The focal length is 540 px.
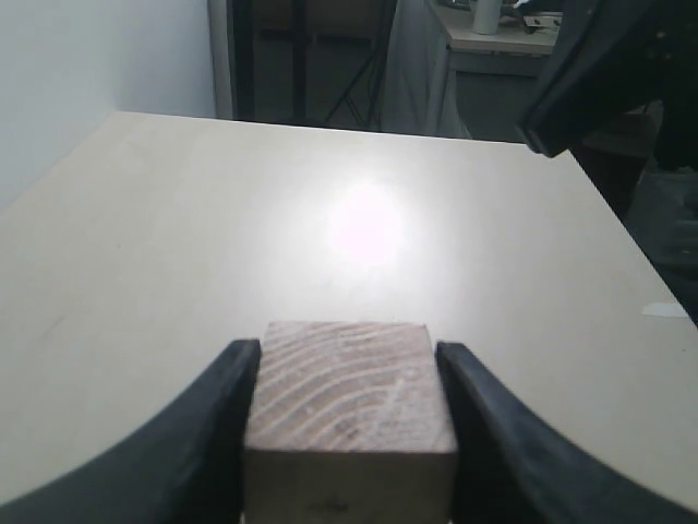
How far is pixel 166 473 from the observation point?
68 mm

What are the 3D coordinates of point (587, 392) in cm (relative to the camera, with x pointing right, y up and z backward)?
(18.7, -12.0, -42.2)

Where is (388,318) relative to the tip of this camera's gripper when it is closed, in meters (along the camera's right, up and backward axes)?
(0.036, -0.040, -0.359)

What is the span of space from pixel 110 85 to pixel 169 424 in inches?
32.79

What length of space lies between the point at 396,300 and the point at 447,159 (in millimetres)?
335

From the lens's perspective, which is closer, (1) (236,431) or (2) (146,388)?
(1) (236,431)

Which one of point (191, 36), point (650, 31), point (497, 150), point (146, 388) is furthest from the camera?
point (191, 36)

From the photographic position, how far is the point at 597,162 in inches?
76.99

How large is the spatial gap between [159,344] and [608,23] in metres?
0.378

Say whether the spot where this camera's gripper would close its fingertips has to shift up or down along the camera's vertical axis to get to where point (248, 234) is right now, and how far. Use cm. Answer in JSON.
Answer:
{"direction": "up", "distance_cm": 3.6}

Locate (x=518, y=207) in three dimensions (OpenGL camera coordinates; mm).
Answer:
(212, 37, -665)

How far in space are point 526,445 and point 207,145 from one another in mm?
738

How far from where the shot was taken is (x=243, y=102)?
4.733 ft

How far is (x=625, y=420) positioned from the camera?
401mm

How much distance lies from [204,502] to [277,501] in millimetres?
32

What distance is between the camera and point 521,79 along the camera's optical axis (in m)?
1.622

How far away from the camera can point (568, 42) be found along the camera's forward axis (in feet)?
0.836

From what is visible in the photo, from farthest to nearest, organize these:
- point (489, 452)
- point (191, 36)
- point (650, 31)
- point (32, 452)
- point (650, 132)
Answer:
point (650, 132), point (191, 36), point (32, 452), point (650, 31), point (489, 452)

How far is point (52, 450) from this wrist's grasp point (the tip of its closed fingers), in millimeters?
321

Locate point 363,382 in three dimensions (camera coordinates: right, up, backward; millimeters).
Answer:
(3, -27, -102)

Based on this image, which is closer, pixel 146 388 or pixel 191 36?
pixel 146 388

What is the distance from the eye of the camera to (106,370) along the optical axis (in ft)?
1.347

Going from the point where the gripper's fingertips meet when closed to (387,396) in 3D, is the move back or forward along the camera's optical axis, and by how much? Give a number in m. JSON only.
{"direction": "back", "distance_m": 0.022}

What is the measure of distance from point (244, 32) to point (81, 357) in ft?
3.790

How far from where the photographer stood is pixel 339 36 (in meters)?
3.384

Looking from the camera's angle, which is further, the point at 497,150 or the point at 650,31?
the point at 497,150

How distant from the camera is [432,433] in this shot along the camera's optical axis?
90 millimetres
